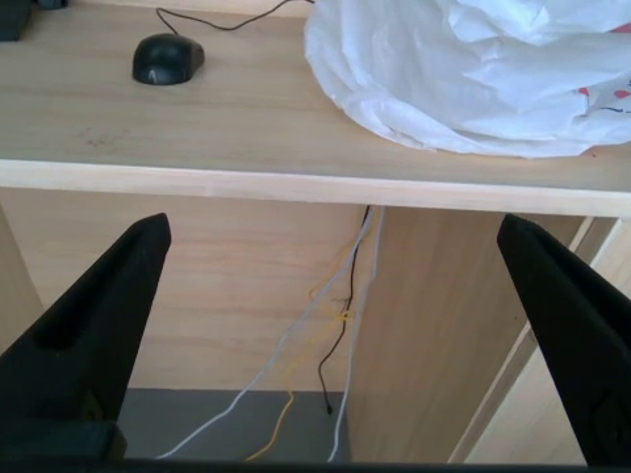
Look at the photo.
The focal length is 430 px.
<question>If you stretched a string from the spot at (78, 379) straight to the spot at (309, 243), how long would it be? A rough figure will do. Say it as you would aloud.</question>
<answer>Seventy-one centimetres</answer>
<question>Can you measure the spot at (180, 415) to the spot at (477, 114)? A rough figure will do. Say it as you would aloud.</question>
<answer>Ninety-eight centimetres</answer>
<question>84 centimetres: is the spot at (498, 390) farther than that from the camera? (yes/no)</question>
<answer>No</answer>
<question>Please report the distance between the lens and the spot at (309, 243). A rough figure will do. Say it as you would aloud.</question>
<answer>Seventy-eight centimetres</answer>
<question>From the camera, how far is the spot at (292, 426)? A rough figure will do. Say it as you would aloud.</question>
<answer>Ninety-eight centimetres</answer>
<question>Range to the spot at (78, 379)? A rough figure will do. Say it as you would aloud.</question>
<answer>Seven centimetres</answer>
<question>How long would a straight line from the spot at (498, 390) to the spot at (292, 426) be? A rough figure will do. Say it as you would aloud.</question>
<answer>Seventy-two centimetres</answer>
